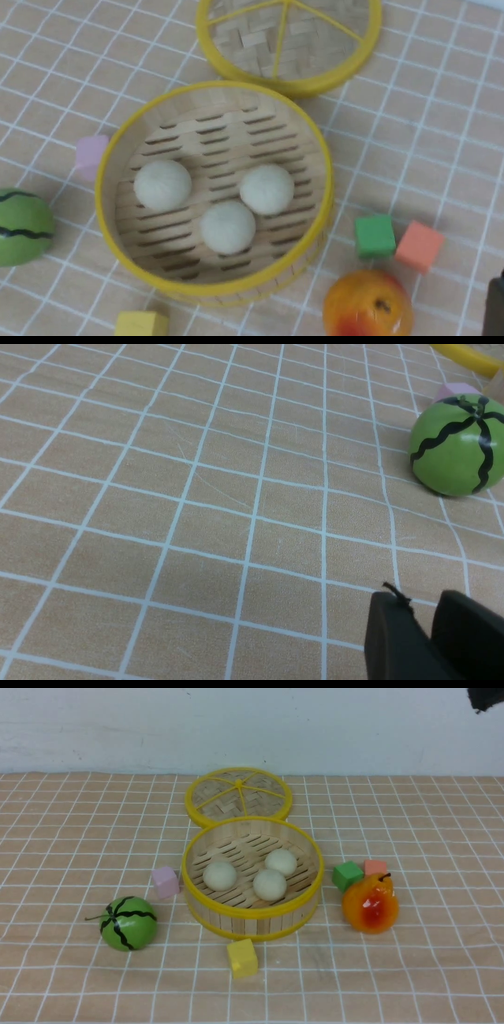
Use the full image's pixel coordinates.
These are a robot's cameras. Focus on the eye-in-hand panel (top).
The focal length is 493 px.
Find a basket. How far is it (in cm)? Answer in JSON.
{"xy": [214, 288], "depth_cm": 42.8}
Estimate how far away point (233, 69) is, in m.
0.565
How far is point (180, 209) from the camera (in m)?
0.497
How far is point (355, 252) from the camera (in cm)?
50.0
